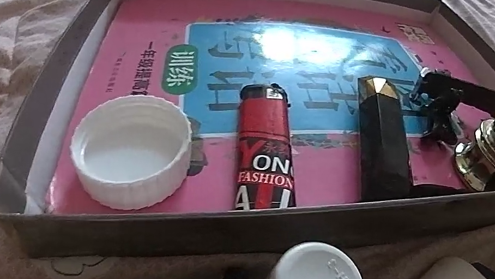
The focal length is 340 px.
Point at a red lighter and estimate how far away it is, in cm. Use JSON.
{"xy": [267, 155], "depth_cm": 13.7}
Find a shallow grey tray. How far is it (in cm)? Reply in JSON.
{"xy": [248, 234], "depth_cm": 10.6}
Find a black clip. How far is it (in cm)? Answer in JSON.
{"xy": [439, 106], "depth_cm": 17.0}
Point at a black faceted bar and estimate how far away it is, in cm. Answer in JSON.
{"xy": [384, 144], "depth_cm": 13.9}
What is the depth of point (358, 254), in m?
0.138
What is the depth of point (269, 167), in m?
0.133
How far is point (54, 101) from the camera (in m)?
0.129
